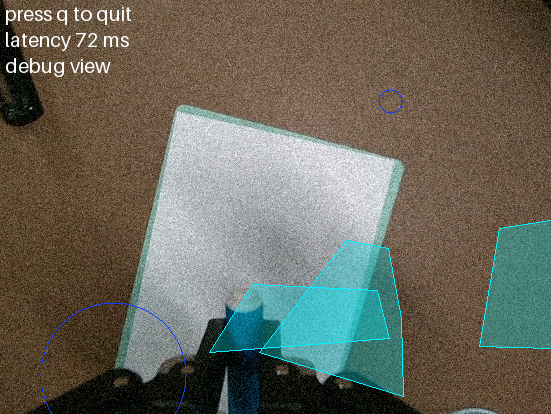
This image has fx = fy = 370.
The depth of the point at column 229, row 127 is 35.5 centimeters.
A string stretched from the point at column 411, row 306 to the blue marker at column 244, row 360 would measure 24.3 centimeters.
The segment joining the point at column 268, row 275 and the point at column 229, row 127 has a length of 14.7 centimeters.
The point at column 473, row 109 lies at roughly 33.2 centimeters from the camera.
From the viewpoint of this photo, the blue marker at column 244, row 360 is 15.1 centimeters away.
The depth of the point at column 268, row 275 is 35.8 centimeters.
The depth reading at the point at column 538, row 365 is 33.8 centimeters.
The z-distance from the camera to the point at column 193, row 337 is 36.9 centimeters.
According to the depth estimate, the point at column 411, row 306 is 34.7 centimeters from the camera.
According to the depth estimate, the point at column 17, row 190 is 38.4 centimeters from the camera.
